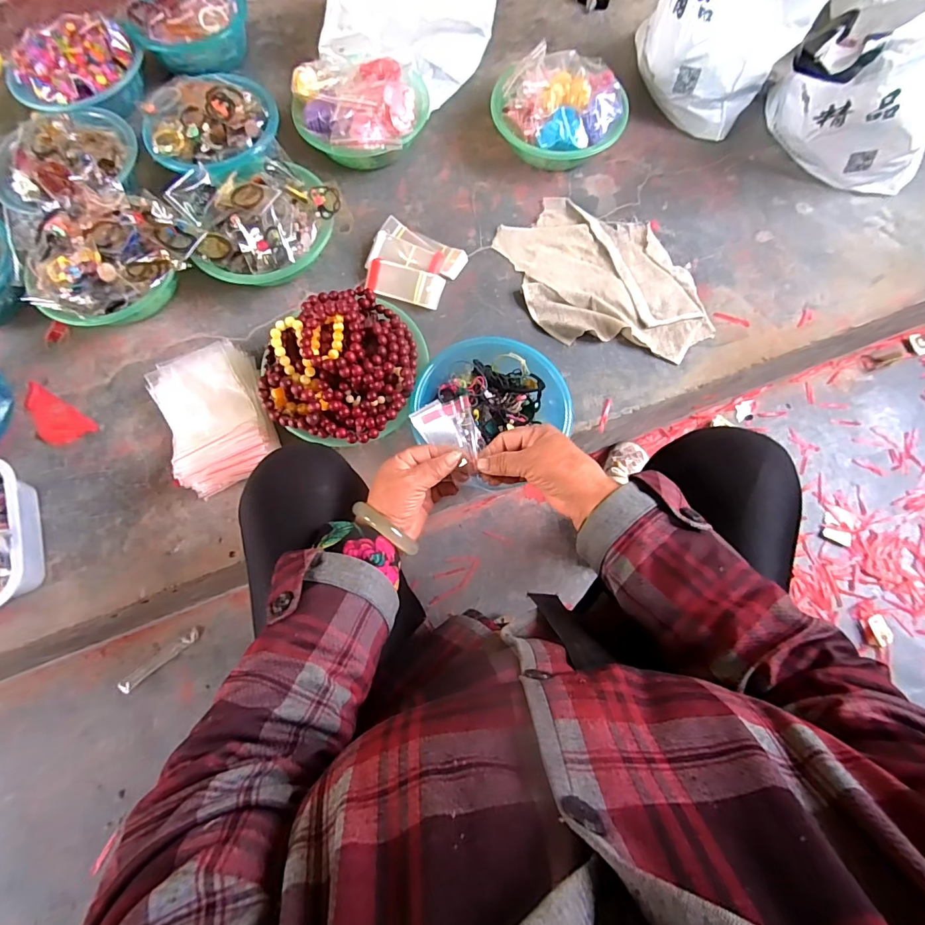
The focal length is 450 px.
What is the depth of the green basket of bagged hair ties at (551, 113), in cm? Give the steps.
Endpoints: (511, 147), (608, 67)
True size ≈ 22.9 cm
Size in the image = √((608 - 511)² + (147 - 67)²) = 126 px
Depth = focal length · true size / size in the image = 450 · 22.9 / 126 = 81.8 cm
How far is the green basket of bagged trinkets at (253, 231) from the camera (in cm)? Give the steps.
Endpoints: (166, 196), (340, 196)
True size ≈ 28.7 cm
Size in the image = 340 - 166 = 174 px
Depth = focal length · true size / size in the image = 450 · 28.7 / 174 = 74.2 cm
